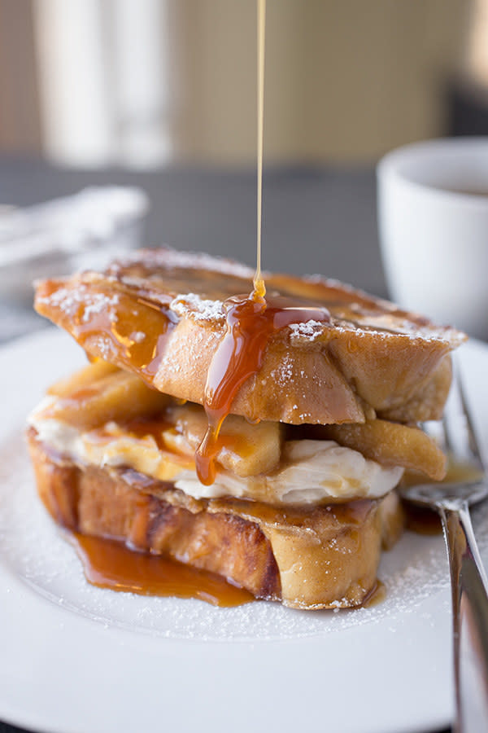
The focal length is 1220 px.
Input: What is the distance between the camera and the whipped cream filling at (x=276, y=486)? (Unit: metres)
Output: 0.318 m
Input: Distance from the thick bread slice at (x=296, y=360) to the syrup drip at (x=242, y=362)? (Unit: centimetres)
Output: 1.4 cm
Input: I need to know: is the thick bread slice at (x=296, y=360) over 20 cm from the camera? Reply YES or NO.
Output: YES
